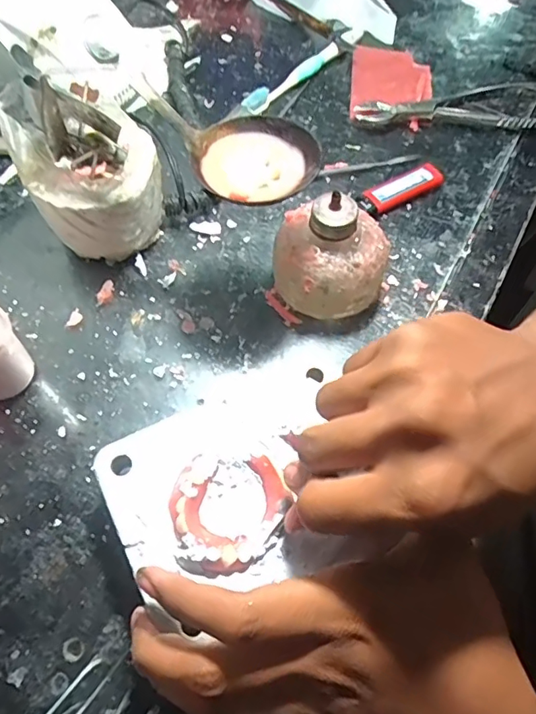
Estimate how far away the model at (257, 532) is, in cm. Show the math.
Edge pixels: (168, 500), (291, 500)
Actual size across the view ≈ 6.1 cm
Size in the image = 291 - 168 = 123 px
Focal length ≈ 510 px
Distance = focal length × actual size / size in the image = 510 × 6.1 / 123 = 25.3 cm
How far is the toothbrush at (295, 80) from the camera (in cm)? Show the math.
Edge pixels: (251, 111), (338, 46)
Actual size across the view ≈ 10.4 cm
Size in the image = √((338 - 251)² + (111 - 46)²) = 109 px
Distance = focal length × actual size / size in the image = 510 × 10.4 / 109 = 48.7 cm
